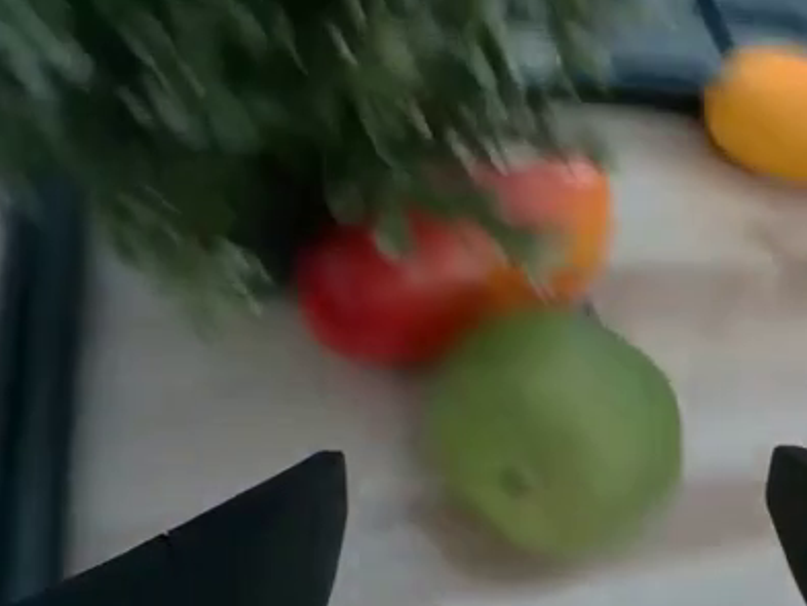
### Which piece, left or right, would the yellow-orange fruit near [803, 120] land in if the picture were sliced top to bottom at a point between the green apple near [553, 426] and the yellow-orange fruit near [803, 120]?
right

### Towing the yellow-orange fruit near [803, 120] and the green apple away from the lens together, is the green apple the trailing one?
yes

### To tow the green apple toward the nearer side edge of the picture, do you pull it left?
no

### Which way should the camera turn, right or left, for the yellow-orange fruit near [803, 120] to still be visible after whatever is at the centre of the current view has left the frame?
right

